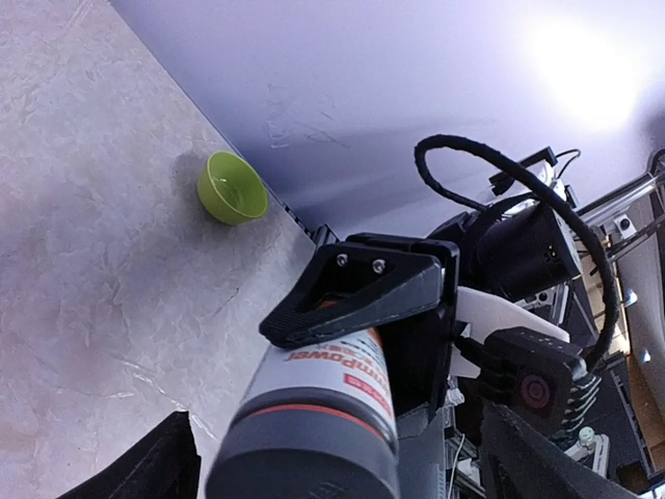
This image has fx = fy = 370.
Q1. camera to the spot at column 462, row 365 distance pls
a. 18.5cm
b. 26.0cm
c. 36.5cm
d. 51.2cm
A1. a.

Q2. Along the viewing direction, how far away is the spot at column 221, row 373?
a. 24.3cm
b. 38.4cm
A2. b.

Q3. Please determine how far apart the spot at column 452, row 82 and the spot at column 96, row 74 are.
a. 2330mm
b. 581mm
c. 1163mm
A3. b.

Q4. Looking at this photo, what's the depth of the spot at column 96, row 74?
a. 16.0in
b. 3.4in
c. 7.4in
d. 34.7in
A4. a.

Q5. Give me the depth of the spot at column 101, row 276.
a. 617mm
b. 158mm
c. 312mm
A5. c.

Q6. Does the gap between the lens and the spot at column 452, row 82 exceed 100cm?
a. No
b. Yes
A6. a.

